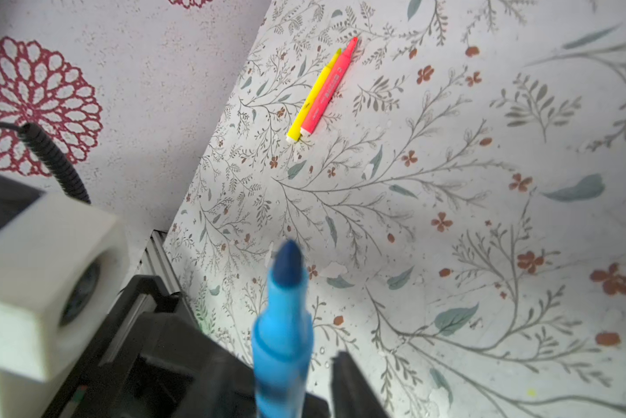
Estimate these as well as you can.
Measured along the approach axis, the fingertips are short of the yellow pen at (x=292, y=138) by 31.2 centimeters.
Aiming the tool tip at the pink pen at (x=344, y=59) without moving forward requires 7.9 centimeters to the right and 6.9 centimeters up.
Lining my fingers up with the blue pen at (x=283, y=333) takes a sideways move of 0.1 centimeters to the right.
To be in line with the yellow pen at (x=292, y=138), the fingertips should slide 1.7 centimeters to the right.
